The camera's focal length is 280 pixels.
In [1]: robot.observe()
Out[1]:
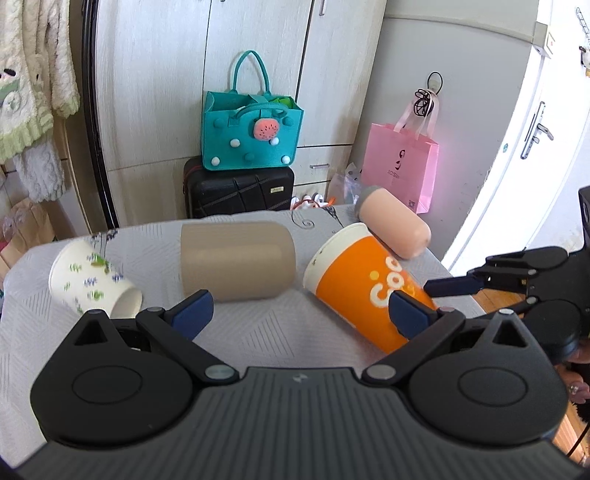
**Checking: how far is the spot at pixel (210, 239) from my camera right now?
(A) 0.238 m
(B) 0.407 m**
(A) 0.238 m

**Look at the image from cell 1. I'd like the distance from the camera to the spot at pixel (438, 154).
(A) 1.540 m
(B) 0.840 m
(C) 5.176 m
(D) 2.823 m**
(B) 0.840 m

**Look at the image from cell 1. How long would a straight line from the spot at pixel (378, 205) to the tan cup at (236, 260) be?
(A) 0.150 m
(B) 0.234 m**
(B) 0.234 m

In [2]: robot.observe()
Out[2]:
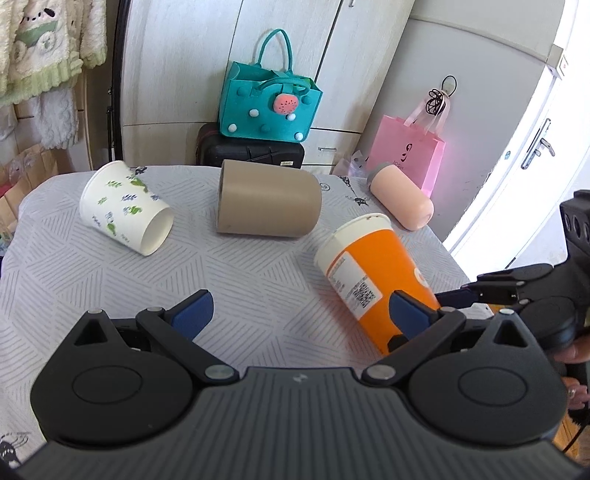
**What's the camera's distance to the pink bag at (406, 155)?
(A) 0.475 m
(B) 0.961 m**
(B) 0.961 m

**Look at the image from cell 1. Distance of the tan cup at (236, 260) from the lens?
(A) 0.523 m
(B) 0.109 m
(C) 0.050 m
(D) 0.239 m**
(D) 0.239 m

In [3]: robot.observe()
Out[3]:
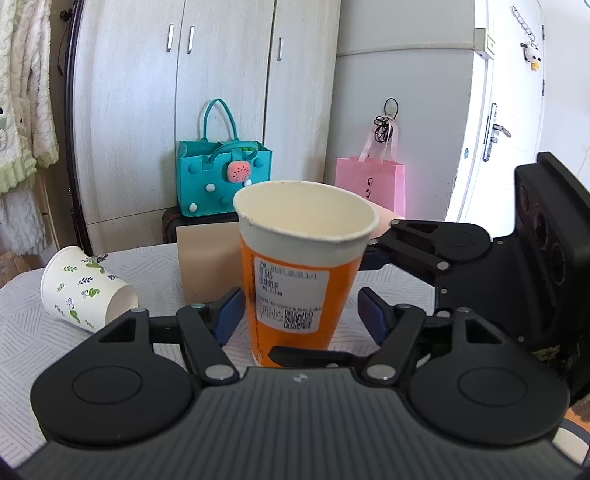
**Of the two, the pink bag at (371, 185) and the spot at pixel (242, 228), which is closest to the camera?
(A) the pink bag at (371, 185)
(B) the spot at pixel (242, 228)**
(B) the spot at pixel (242, 228)

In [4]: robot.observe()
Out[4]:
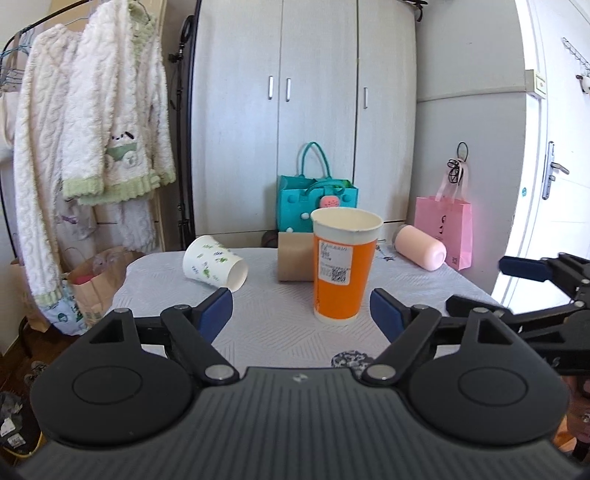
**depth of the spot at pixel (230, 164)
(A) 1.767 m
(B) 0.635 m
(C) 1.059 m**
(C) 1.059 m

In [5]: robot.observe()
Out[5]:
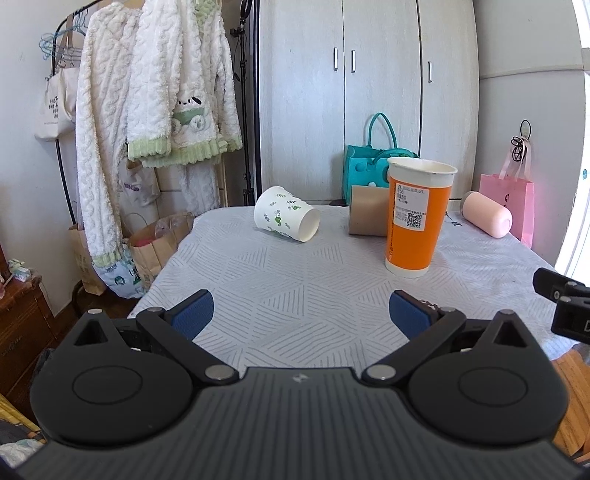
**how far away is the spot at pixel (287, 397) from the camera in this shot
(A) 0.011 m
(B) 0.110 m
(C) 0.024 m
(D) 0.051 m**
(D) 0.051 m

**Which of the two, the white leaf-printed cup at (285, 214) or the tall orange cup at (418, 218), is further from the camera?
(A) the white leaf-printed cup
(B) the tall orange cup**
(A) the white leaf-printed cup

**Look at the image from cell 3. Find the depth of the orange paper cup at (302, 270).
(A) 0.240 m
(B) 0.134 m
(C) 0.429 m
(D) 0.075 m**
(B) 0.134 m

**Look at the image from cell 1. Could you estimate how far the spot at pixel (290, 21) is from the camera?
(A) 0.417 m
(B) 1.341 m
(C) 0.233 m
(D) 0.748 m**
(D) 0.748 m

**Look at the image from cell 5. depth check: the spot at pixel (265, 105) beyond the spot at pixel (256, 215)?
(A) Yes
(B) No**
(A) Yes

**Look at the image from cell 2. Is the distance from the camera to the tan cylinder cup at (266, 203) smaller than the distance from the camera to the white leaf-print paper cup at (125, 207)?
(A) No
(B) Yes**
(A) No

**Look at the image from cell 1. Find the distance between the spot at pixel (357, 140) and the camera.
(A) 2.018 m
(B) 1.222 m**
(B) 1.222 m

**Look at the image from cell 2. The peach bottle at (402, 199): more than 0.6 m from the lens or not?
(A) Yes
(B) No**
(B) No

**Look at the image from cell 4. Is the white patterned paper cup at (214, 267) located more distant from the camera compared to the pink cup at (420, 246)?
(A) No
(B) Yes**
(A) No

